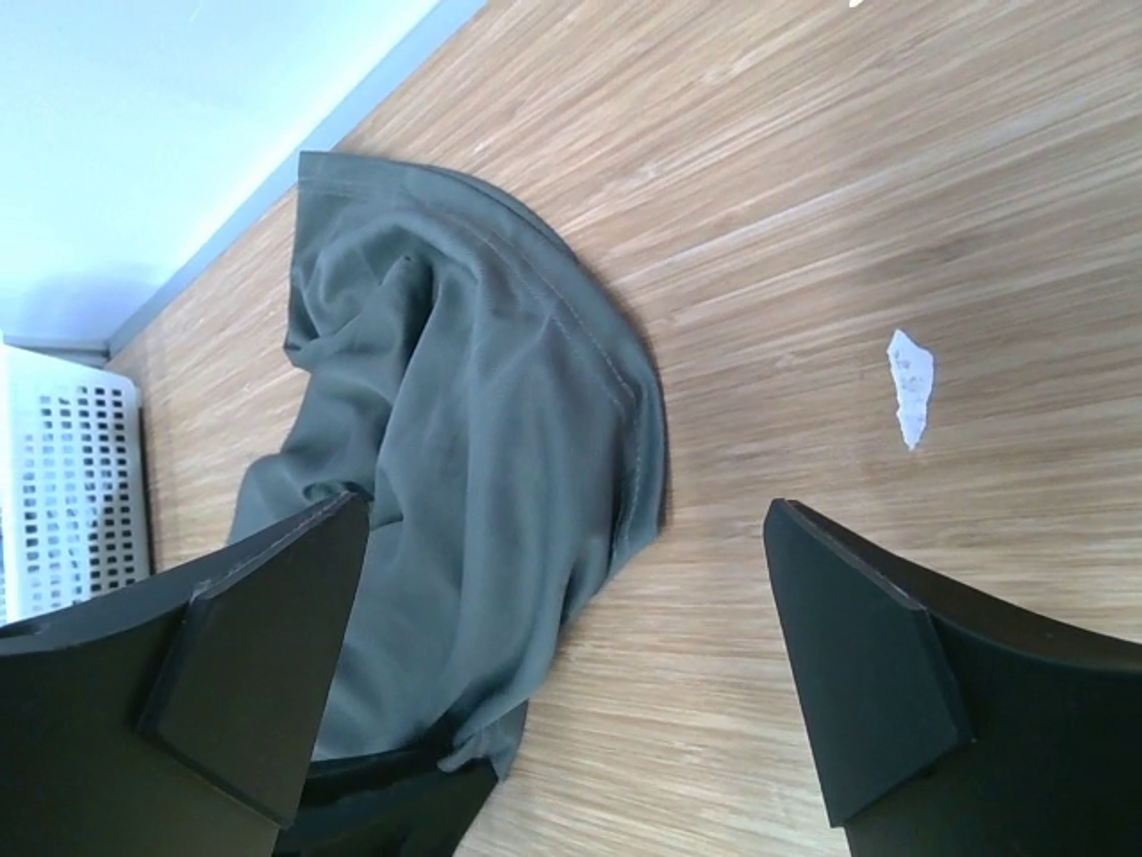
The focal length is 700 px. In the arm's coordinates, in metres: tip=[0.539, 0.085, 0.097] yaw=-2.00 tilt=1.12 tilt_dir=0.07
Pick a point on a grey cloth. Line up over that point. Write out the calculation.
Grey cloth: at (482, 393)
Spot straight below the gripper: (747, 498)
Gap right in the picture: about -0.089 m
Gap up in the picture: about 0.034 m
Picture right, in the arm's axes = (cos(yaw), sin(yaw)) = (cos(-2.00), sin(-2.00)) = (-0.416, -0.909)
Picture up, in the arm's axes = (-sin(yaw), cos(yaw)) = (0.909, -0.416)
Move = gap right * picture right + gap up * picture up = -0.089 * (-0.416, -0.909) + 0.034 * (0.909, -0.416) = (0.068, 0.067) m
Goal = tip + move = (0.539, 0.085) + (0.068, 0.067) = (0.607, 0.152) m
Length of the move = sqrt(0.068^2 + 0.067^2) = 0.095 m
Lined up already (within 0.02 m)? 0.095 >= 0.02, so no
